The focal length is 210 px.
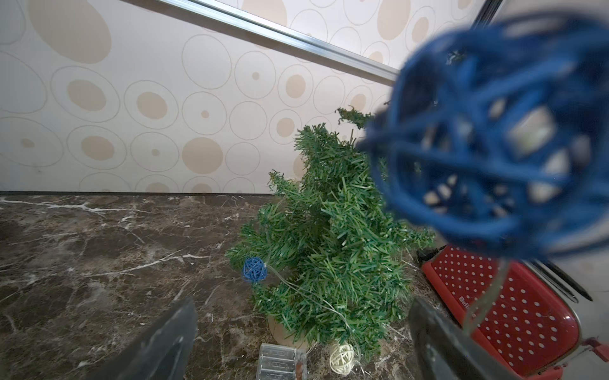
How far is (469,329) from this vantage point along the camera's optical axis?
0.468 meters

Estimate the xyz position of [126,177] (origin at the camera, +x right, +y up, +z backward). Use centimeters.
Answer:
(-45.5, 3.1, -55.0)

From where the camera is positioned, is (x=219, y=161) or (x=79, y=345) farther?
(x=219, y=161)

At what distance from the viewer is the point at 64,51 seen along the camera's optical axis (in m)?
0.394

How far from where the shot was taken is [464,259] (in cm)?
51.1

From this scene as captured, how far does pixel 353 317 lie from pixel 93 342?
36.9cm

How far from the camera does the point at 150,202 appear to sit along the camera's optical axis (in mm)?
539

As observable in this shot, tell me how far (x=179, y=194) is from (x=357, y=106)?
59.9 cm

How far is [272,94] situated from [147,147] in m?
0.343

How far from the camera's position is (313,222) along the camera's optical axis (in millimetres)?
279

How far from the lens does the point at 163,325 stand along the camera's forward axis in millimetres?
75

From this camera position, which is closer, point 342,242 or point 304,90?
point 342,242

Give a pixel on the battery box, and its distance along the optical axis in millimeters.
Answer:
(279, 360), 347 millimeters

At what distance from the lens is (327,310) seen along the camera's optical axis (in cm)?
22.7

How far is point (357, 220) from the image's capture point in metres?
0.192

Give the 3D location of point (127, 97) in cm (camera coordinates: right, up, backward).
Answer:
(-38.2, 19.0, -46.6)

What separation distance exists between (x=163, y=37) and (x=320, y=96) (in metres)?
0.393

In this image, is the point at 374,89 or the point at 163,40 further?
the point at 374,89
